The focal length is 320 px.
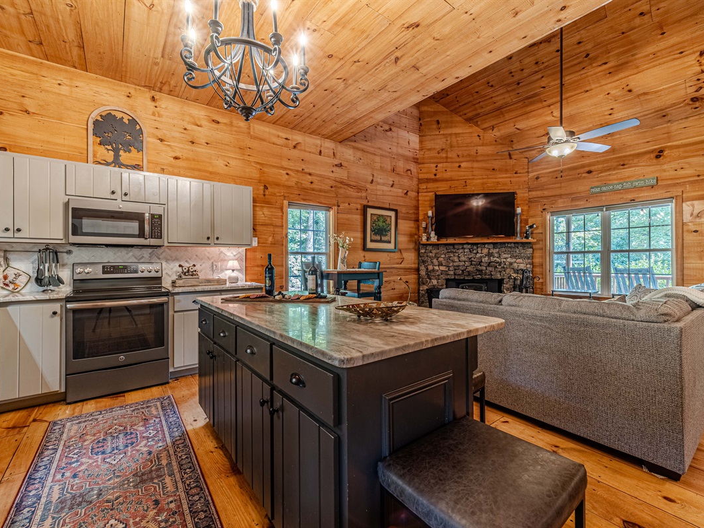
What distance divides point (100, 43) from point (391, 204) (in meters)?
4.31

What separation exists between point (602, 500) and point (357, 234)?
4.18 metres

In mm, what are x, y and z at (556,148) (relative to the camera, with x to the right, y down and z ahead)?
(2301, -1300, 3732)

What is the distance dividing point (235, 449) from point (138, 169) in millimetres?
3121

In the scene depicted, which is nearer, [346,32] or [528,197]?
[346,32]

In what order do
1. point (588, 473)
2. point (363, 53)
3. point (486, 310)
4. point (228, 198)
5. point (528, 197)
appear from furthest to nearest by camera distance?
point (528, 197) → point (228, 198) → point (363, 53) → point (486, 310) → point (588, 473)

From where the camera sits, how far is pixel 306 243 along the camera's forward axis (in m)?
4.77

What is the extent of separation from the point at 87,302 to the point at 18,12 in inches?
91.9

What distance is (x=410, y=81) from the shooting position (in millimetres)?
3416

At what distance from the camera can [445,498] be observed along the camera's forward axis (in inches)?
33.0

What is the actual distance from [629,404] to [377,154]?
15.3 ft

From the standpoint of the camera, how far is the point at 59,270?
2.96m

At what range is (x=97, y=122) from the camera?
320 cm

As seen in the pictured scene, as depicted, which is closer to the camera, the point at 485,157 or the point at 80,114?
the point at 80,114

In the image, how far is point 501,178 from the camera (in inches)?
237

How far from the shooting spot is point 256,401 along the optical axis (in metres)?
1.43

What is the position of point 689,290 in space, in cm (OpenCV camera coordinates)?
(224, 18, 223)

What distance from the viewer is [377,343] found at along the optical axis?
1.05 m

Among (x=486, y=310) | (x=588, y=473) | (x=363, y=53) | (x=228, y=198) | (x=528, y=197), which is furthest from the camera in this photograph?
(x=528, y=197)

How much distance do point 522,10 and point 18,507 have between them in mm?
4392

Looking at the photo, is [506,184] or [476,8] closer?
[476,8]

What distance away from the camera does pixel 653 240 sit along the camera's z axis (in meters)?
4.88

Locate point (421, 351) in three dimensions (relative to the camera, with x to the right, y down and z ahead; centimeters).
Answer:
(25, 31, 116)
